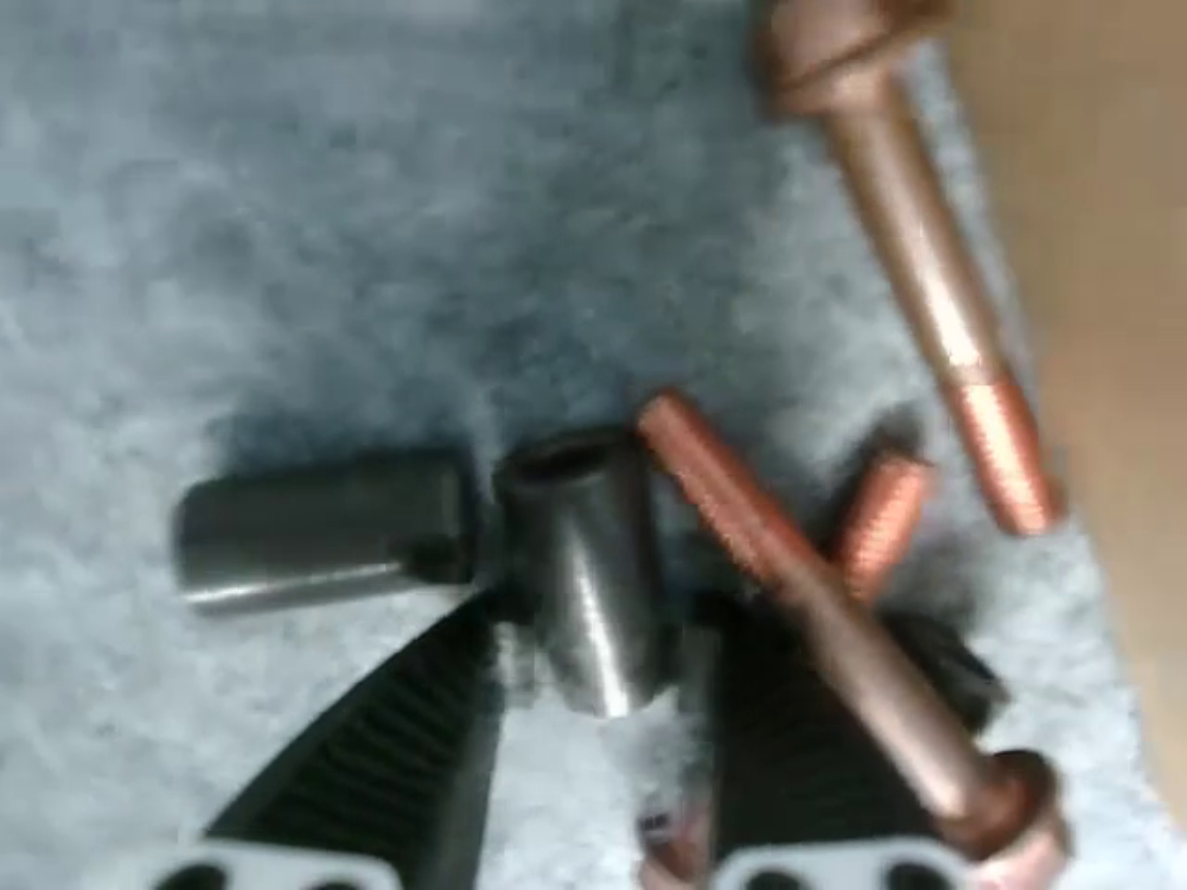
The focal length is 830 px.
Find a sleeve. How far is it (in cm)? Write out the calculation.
Position in the image: (579, 557)
Opposite edges: (568, 435), (604, 716)
Size in pixels = √((604 − 568)² + (716 − 435)²) = 283 px
Real size ≈ 3.5 cm
Depth = focal length × real size / size in pixels = 830 × 3.5 / 283 = 10.3 cm
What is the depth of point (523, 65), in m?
0.090
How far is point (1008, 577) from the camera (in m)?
0.114
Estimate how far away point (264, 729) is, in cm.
12.2
